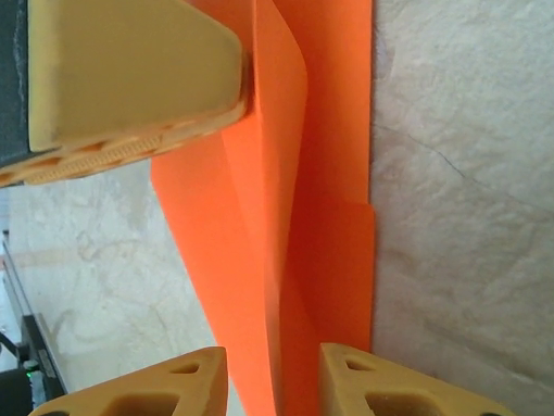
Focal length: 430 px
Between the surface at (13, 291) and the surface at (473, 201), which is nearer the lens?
the surface at (473, 201)
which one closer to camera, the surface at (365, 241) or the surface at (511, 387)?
the surface at (511, 387)
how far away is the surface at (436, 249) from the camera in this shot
85 millimetres
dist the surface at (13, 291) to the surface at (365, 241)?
593 millimetres
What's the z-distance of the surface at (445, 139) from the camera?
82 millimetres
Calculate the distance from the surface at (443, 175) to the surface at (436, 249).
15 millimetres
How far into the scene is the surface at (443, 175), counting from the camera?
83 millimetres
